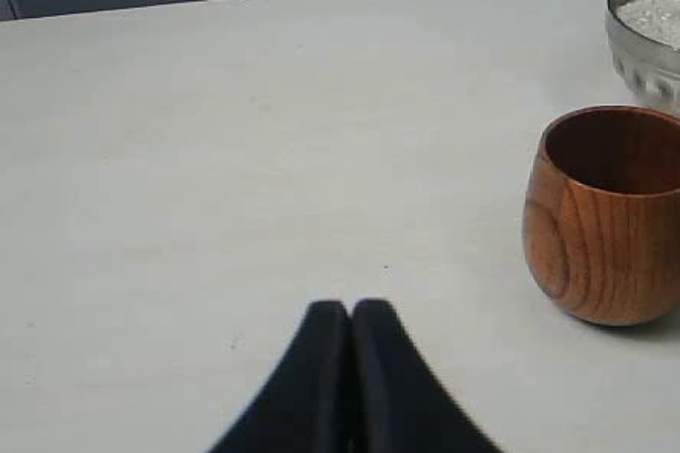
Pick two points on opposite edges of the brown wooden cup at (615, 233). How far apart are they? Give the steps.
Physical size ≈ 9.4 cm
Edges: (601, 323), (635, 107)
Size in the image = √((635 − 601)² + (323 − 107)²) = 219 px
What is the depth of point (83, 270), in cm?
39.0
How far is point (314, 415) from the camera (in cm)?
8.3
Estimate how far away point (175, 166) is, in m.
0.462
